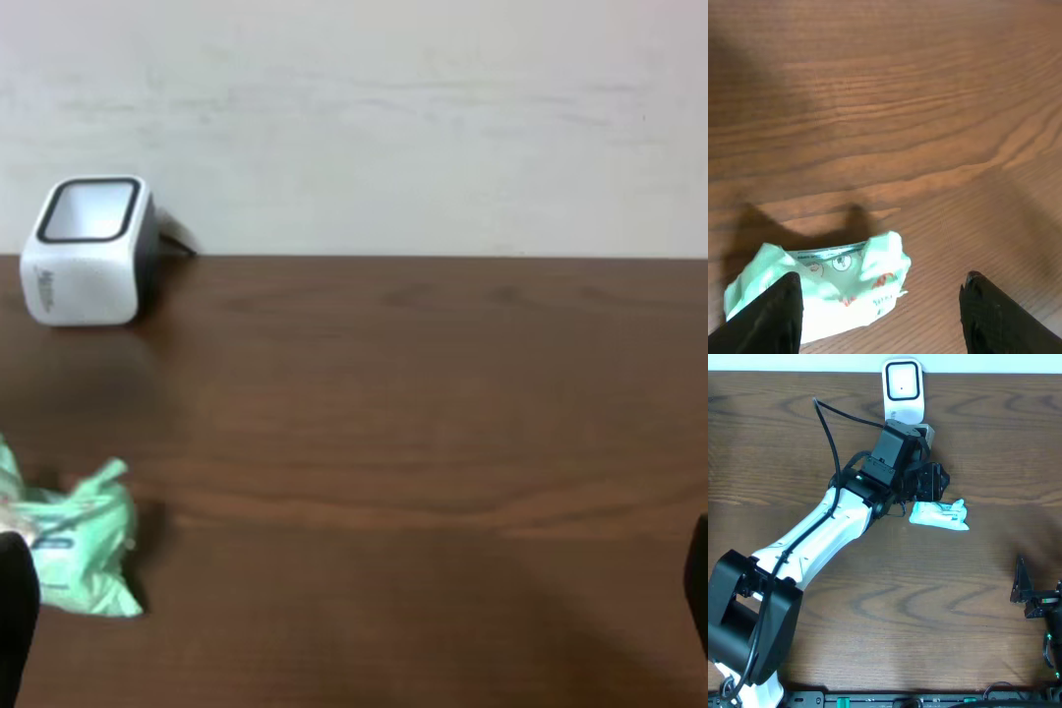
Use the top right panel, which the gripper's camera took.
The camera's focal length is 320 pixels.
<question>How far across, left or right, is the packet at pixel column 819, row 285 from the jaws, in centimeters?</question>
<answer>3.1cm left.</answer>
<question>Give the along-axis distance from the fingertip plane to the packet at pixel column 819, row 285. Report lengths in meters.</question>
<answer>About 0.057m.</answer>
